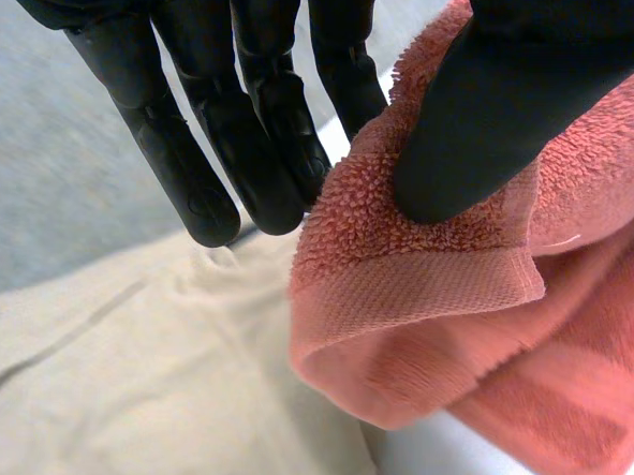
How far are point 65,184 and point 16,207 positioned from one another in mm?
67

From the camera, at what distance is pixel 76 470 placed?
0.847 ft

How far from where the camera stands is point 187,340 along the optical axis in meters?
0.282

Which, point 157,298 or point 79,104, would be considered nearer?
point 157,298

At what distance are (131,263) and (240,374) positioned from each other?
18.9 centimetres

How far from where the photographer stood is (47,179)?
582mm

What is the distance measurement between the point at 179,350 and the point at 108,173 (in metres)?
0.427

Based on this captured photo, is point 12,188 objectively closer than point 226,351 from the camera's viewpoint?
No

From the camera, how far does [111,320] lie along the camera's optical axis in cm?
32.4

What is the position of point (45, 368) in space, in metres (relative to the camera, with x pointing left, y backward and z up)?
(0.206, -0.321, -0.100)

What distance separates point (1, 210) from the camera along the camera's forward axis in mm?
569

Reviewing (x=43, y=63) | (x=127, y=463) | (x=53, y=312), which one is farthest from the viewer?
(x=43, y=63)

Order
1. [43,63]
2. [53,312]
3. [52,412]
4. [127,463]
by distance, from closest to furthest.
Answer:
[127,463] < [52,412] < [53,312] < [43,63]

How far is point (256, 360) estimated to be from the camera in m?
0.264

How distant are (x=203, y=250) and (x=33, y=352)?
0.163 meters

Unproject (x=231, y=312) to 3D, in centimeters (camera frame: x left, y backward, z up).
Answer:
(5.8, -28.5, -5.1)

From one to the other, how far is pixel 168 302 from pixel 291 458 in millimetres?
139

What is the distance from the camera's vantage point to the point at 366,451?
0.222 meters

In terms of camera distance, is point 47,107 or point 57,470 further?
point 47,107

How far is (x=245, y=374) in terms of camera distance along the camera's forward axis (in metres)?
0.260

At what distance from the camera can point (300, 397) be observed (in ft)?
0.796

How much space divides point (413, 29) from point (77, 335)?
73.0cm

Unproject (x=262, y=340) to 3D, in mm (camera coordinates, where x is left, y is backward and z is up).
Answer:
(35, -271, -66)
